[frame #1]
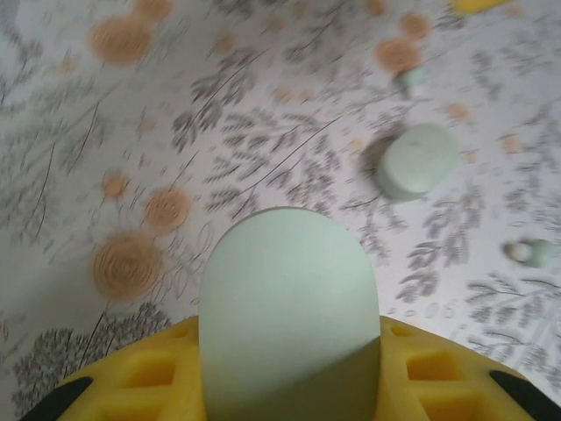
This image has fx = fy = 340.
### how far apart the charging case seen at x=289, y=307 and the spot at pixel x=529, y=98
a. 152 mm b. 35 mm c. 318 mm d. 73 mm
c. 318 mm

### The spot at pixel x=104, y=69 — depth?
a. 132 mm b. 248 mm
b. 248 mm

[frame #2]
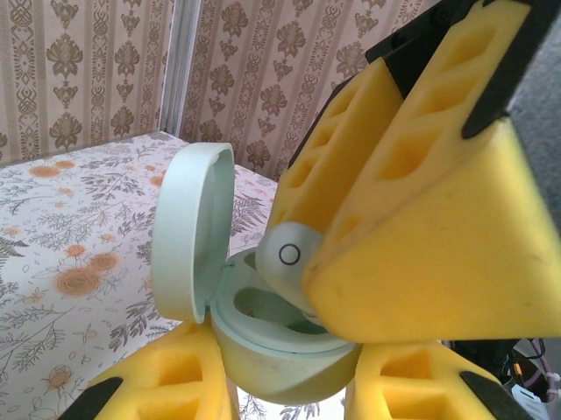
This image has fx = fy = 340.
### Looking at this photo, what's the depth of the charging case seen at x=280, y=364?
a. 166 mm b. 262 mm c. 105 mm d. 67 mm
d. 67 mm

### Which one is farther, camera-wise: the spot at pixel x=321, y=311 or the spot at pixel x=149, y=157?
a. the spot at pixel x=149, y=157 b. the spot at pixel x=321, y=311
a. the spot at pixel x=149, y=157

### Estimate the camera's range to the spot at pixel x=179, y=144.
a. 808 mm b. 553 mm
a. 808 mm

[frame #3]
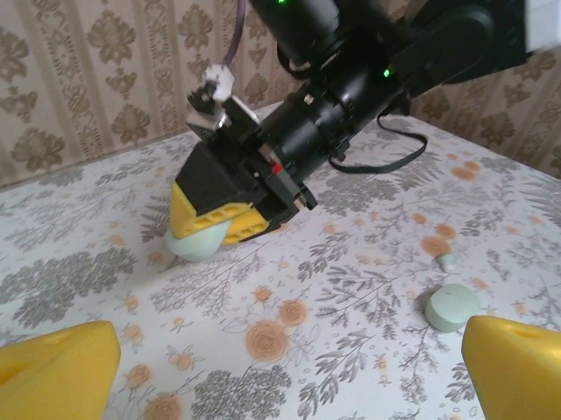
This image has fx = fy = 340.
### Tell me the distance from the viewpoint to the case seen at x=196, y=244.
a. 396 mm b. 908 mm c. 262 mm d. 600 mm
c. 262 mm

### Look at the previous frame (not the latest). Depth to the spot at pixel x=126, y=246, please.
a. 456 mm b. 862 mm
a. 456 mm

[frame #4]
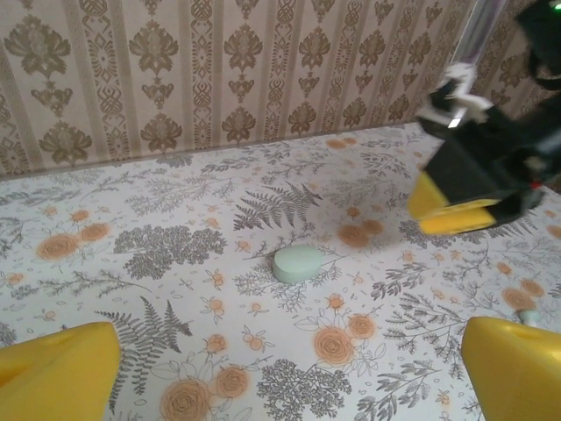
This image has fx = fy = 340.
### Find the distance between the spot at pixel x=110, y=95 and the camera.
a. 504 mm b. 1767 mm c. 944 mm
a. 504 mm

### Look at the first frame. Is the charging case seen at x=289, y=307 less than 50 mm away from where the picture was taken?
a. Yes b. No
b. No

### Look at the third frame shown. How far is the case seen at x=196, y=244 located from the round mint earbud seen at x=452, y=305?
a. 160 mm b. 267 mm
b. 267 mm

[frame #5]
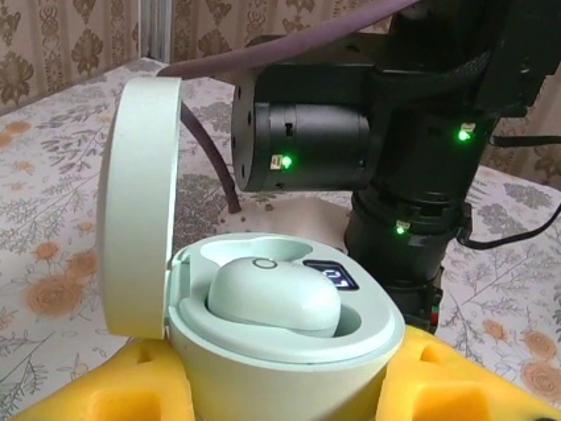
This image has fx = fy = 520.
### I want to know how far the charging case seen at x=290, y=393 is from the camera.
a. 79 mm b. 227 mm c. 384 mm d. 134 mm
a. 79 mm

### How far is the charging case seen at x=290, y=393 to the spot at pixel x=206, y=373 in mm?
14 mm

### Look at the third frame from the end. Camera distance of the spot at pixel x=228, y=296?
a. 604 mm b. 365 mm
b. 365 mm

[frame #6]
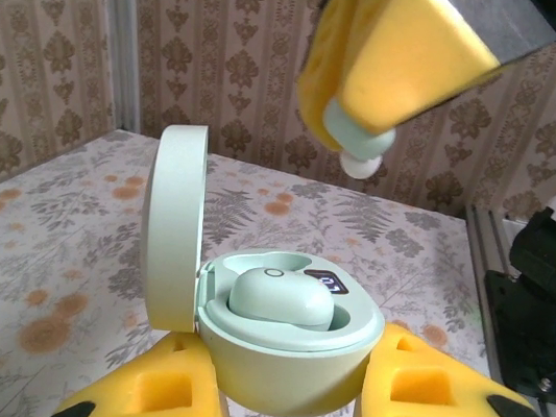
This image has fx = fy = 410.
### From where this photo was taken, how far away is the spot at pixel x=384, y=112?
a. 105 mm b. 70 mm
a. 105 mm

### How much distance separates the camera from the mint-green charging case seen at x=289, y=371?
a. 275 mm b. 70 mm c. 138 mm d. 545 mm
b. 70 mm

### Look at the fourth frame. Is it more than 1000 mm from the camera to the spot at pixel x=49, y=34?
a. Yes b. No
b. No

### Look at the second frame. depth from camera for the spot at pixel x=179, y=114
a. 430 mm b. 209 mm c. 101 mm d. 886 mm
d. 886 mm

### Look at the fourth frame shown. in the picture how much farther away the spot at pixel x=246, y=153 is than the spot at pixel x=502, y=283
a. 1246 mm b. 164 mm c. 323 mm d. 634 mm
b. 164 mm

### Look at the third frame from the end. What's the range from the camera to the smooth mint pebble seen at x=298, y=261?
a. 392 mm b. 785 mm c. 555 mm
a. 392 mm

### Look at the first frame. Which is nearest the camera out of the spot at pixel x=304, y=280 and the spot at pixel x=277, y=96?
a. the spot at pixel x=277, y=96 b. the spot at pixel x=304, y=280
b. the spot at pixel x=304, y=280

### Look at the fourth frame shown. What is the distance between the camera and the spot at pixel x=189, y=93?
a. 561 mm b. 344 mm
a. 561 mm

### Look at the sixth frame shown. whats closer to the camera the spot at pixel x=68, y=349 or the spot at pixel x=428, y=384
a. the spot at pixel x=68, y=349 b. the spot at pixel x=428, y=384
b. the spot at pixel x=428, y=384

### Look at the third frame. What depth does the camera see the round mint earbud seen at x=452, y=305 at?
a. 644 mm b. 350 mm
b. 350 mm

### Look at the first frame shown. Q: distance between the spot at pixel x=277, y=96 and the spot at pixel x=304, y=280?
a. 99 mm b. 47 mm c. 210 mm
c. 210 mm

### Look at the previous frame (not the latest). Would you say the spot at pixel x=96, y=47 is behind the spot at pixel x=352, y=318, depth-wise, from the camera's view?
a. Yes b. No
a. Yes

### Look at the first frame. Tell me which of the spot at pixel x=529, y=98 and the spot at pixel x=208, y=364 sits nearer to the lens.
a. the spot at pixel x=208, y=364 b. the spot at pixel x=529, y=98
a. the spot at pixel x=208, y=364

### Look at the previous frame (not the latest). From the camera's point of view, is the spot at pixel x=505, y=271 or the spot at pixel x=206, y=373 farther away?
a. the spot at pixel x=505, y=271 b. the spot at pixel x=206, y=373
a. the spot at pixel x=505, y=271

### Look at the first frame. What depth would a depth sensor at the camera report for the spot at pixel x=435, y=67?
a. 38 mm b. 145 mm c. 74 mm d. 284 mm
d. 284 mm

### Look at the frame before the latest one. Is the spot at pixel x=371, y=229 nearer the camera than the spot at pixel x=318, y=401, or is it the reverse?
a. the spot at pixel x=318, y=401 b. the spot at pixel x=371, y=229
a. the spot at pixel x=318, y=401

